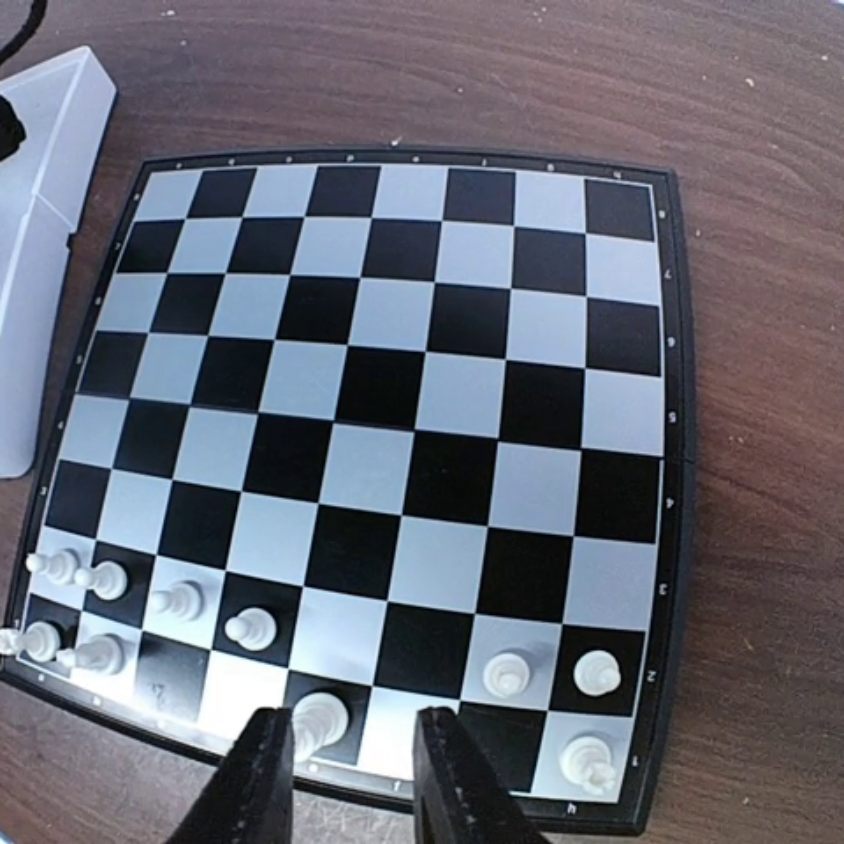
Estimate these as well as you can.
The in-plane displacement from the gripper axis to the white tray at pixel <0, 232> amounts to 224 millimeters to the left and 63 millimeters up.
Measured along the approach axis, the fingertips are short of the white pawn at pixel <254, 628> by 92 millimeters.
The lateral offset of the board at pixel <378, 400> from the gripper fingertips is 12 millimeters to the right.
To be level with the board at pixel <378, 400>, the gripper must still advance 150 millimeters.
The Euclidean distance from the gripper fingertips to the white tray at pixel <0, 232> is 370 millimeters.
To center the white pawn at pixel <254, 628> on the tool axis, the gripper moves 33 millimeters to the left and 63 millimeters down.
